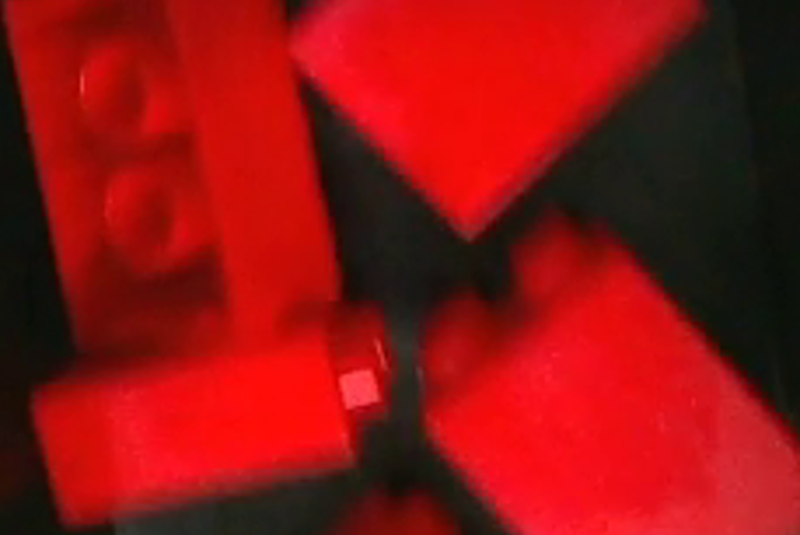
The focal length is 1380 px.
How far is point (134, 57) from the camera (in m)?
0.176
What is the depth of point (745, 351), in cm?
18.6
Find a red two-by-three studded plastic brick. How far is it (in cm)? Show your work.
Position in the image: (585, 410)
Endpoints: (513, 527), (711, 350)
Size in the image = √((711 − 513)² + (527 − 350)²) = 266 px
Actual size ≈ 3.1 cm
Distance from the camera = focal length × actual size ÷ size in the image = 1380 × 3.1 ÷ 266 = 16.1 cm
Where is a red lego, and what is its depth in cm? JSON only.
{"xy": [508, 8], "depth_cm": 16.0}
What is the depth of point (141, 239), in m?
0.176
